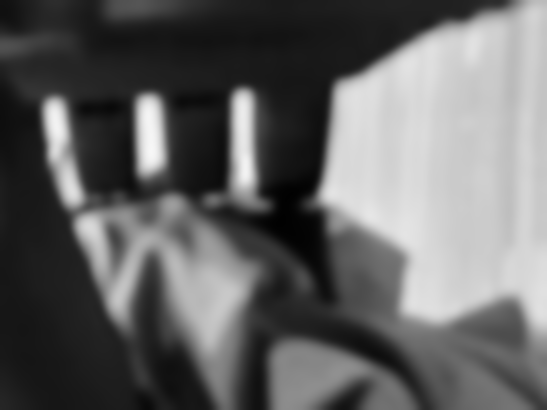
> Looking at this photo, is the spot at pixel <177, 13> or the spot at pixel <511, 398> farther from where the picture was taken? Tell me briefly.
My answer is the spot at pixel <511, 398>.
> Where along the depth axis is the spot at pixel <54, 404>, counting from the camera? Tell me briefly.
Approximately 68 mm.
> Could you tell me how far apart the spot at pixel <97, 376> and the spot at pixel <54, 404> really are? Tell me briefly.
Roughly 6 mm in a straight line.
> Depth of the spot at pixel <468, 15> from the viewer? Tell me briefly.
Somewhere near 73 mm.
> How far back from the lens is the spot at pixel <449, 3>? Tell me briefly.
Looks like 69 mm.
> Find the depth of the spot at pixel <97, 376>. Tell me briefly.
I'd say 73 mm.
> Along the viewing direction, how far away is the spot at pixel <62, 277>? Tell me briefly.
Depth: 66 mm.
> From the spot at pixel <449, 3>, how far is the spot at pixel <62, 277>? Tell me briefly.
Around 51 mm.
